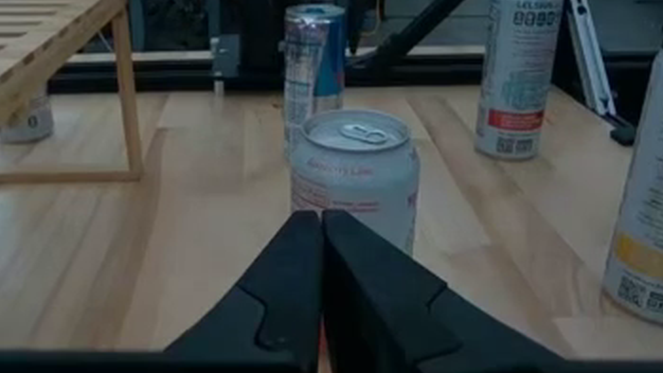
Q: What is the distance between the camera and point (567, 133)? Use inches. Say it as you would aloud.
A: Twenty-five inches.
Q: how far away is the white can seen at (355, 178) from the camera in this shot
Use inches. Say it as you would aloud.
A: Eleven inches.
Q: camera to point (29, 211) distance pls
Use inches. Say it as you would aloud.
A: Nineteen inches.
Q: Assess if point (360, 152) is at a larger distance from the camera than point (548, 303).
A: No.
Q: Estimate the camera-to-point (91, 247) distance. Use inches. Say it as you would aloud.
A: Seventeen inches.
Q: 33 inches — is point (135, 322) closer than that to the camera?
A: Yes.
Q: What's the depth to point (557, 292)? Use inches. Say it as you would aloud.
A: Sixteen inches.
